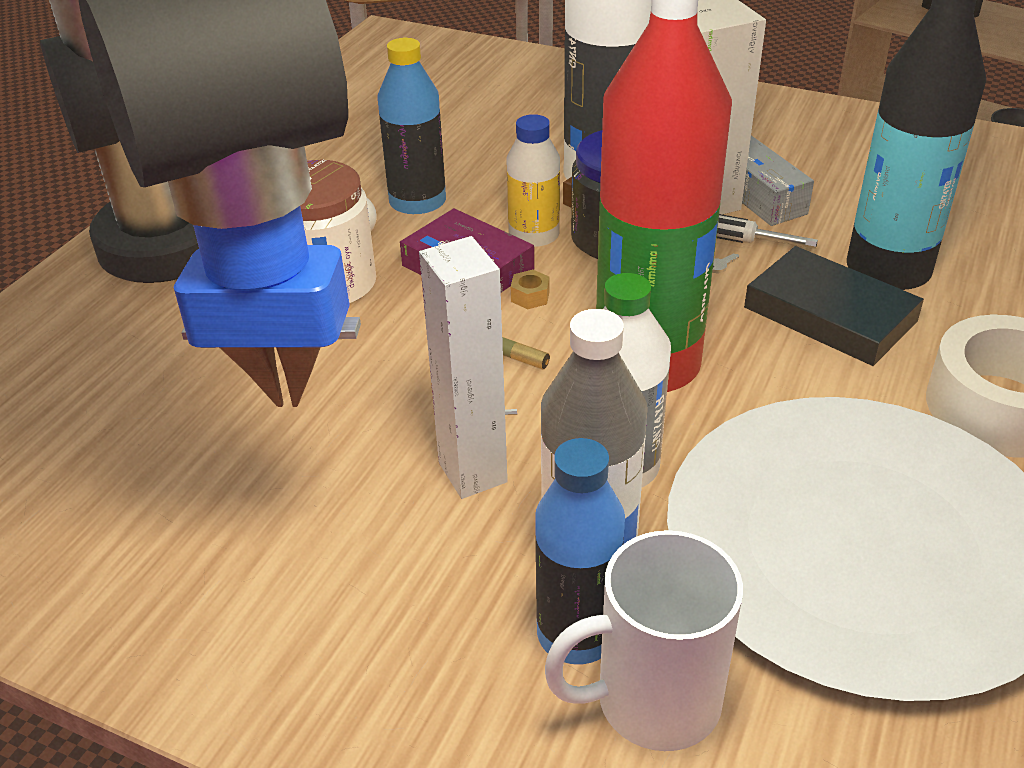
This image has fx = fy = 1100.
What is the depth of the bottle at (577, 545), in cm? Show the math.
True span ≈ 4.9 cm
Opposite edges: (536, 545), (621, 545)
Apparent span = 621 − 536 = 85 px
Distance = focal length × true span / apparent span = 1100 × 4.9 / 85 = 63.4 cm
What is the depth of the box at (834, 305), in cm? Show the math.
True span ≈ 12.9 cm
Opposite edges: (760, 274), (904, 334)
Apparent span = √((904 − 760)² + (334 − 274)²) = 156 px
Distance = focal length × true span / apparent span = 1100 × 12.9 / 156 = 91.0 cm
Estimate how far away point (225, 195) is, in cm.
55.1
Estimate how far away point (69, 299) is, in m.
0.993
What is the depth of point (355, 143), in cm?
119.8
